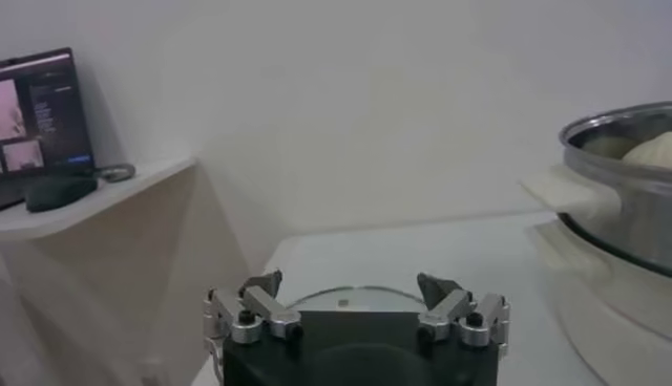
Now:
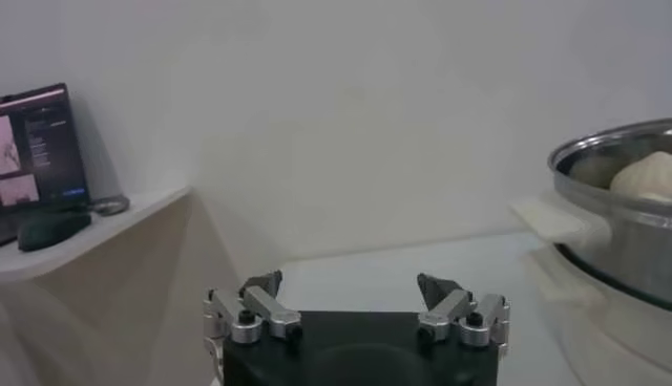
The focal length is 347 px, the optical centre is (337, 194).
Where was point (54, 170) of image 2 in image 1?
[58, 136]
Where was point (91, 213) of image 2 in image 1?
[98, 179]
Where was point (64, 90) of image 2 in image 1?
[70, 55]
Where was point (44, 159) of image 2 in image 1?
[49, 125]
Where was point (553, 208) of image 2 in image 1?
[563, 179]
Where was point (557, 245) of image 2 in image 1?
[562, 217]
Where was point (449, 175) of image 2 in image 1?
[456, 154]
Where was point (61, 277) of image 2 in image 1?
[65, 244]
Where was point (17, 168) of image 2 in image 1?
[21, 133]
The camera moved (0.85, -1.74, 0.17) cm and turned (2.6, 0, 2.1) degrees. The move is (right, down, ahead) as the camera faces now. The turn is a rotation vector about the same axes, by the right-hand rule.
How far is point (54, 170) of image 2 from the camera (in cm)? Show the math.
Match in image 1: (58, 136)
Lens distortion: small
With the camera's turn undone = (58, 136) rotated by (-2.6, 0, -2.1) degrees = (58, 162)
Shift in y = 162 - 170 = -8 px, too small to triangulate
Depth ≈ 73.4 cm
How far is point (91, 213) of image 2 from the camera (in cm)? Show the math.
Match in image 1: (98, 179)
Lens distortion: small
With the camera's turn undone = (98, 179) rotated by (-2.6, 0, -2.1) degrees = (98, 204)
Shift in y = 204 - 213 = -9 px, too small to triangulate
Depth ≈ 62.4 cm
